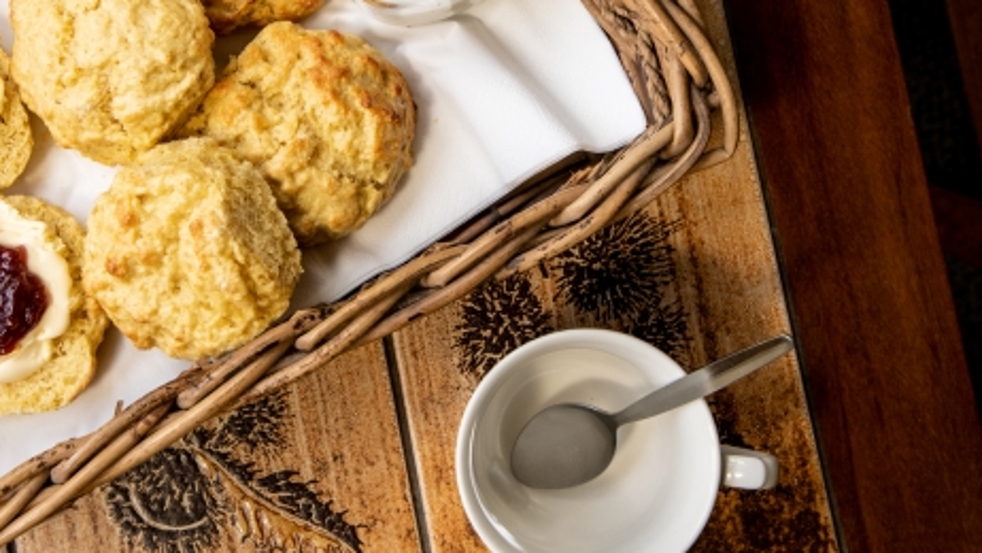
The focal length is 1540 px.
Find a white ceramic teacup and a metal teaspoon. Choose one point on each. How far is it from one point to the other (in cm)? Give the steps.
White ceramic teacup: pixel (611, 503), depth: about 51.1 cm
Metal teaspoon: pixel (596, 430), depth: about 50.2 cm
Gap in the image plane: about 2.6 cm
Depth gap = 51.1 - 50.2 = 0.9 cm
Distance = sqrt(gap in the image plane^2 + depth gap^2) = sqrt(2.6^2 + 0.9^2) = 2.8 cm
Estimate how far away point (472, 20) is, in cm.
53.3
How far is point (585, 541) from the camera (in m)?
0.500
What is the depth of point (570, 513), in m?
0.512
